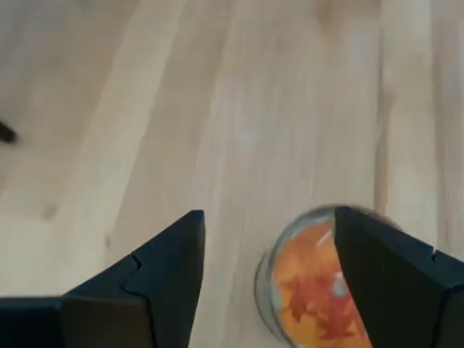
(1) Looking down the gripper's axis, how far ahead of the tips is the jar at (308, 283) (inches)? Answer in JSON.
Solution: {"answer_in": 1.7}
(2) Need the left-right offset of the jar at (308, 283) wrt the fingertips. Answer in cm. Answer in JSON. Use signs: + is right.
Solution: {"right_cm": 2.6}
